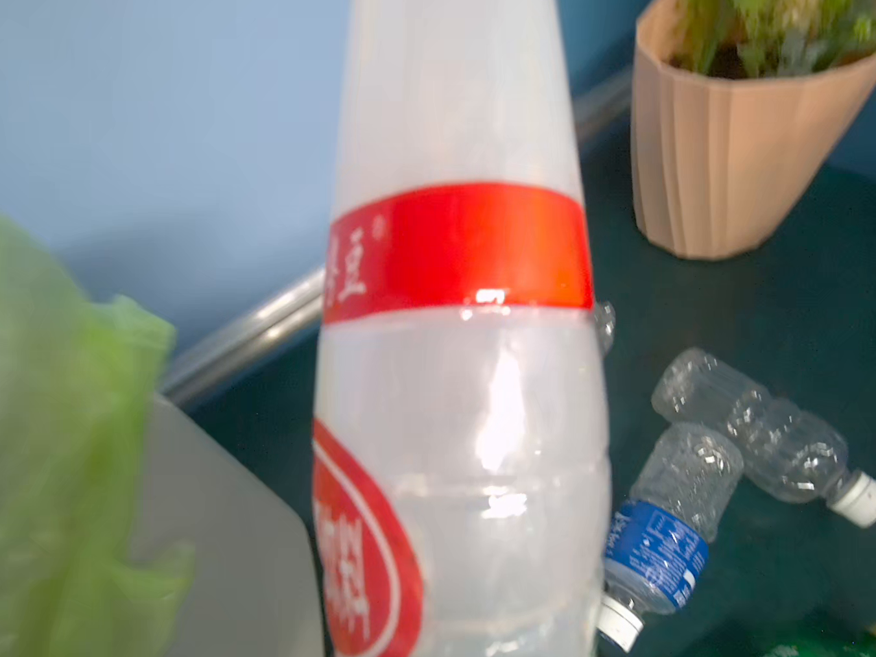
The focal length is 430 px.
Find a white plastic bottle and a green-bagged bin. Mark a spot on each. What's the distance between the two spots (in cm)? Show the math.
White plastic bottle: at (795, 451), depth: about 31.1 cm
Green-bagged bin: at (8, 630), depth: about 11.3 cm
Offset in the image plane: about 36.0 cm
Depth offset = 31.1 - 11.3 = 19.8 cm
Distance = sqrt(offset in the image plane^2 + depth offset^2) = sqrt(36.0^2 + 19.8^2) = 41.1 cm
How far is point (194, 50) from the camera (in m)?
0.313
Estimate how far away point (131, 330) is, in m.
0.201
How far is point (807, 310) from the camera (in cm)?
42.8
